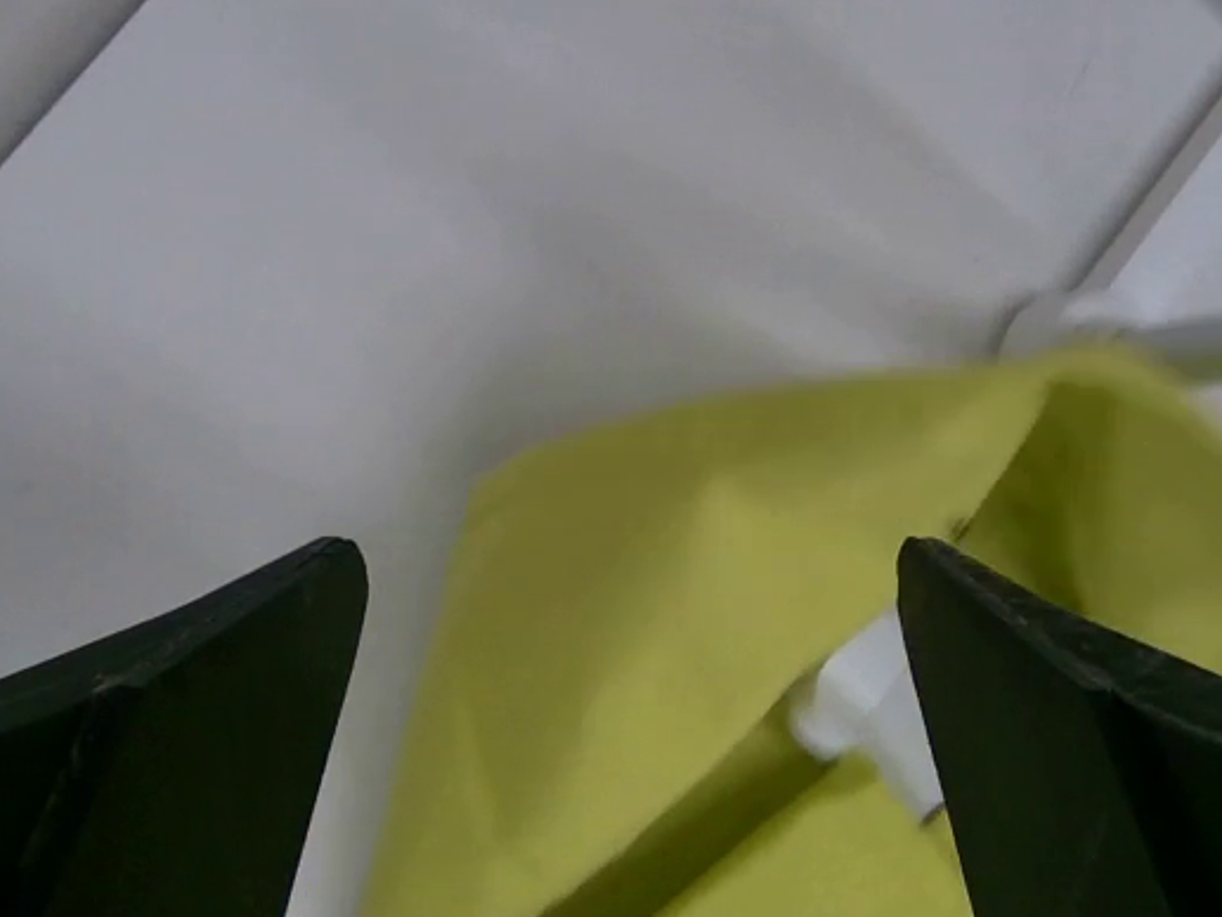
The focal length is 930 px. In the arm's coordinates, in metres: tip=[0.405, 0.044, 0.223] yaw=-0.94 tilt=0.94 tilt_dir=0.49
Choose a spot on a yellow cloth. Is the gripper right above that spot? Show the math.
Yellow cloth: pixel (681, 653)
Where the gripper would land: (569, 529)
Offset right in the image ≈ 0.027 m
Offset up in the image ≈ -0.032 m
Image right, in the arm's axes = (cos(yaw), sin(yaw)) = (cos(-0.94), sin(-0.94)) = (0.590, -0.808)
Image up, in the arm's axes = (-sin(yaw), cos(yaw)) = (0.808, 0.590)
Move = offset right · image right + offset up · image up = 0.027 · (0.590, -0.808) + (-0.032) · (0.808, 0.590) = (-0.010, -0.041) m
Goal = tip + move = (0.405, 0.044) + (-0.010, -0.041) = (0.395, 0.003) m
Distance to move = √((-0.010)² + (-0.041)²) = 0.042 m
Lined up (within 0.02 m)? 0.042 ≥ 0.02, so no
